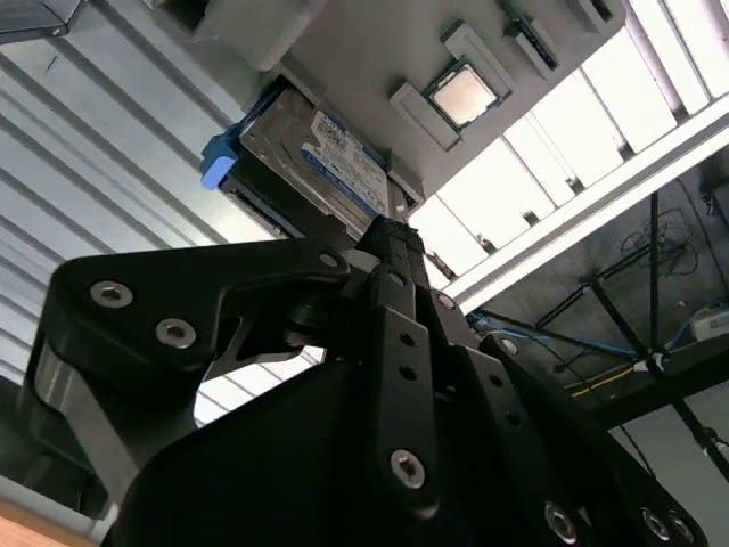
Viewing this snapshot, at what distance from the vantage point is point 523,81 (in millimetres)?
292

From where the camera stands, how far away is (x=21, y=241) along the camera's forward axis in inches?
14.96

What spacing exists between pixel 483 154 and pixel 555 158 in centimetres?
5.4

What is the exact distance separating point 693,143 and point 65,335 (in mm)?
391

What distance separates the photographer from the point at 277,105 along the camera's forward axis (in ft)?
0.74

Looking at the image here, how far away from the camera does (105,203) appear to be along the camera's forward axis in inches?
14.16

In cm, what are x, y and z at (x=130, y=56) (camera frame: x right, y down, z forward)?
(-15.6, -14.4, 30.0)

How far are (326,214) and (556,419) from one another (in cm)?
12.0

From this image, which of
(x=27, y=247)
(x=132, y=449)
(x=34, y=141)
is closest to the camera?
(x=132, y=449)

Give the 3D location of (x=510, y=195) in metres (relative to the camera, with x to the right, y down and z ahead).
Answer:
(0.114, -0.059, 0.348)

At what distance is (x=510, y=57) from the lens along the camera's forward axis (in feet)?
0.93

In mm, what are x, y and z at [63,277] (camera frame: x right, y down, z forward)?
(-48, 1, 72)

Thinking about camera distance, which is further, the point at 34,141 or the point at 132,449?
the point at 34,141

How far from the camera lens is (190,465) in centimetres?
5.8

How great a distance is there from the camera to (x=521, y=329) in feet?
4.45

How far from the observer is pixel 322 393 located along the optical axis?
0.08 m

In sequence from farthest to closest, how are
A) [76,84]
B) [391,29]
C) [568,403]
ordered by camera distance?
1. [76,84]
2. [391,29]
3. [568,403]

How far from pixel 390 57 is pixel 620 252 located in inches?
49.72

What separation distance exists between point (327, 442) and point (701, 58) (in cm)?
35.8

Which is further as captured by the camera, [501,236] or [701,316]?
[701,316]

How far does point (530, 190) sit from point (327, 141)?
0.18 meters

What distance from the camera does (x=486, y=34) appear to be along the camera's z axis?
278mm

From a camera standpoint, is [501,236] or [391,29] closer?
[391,29]
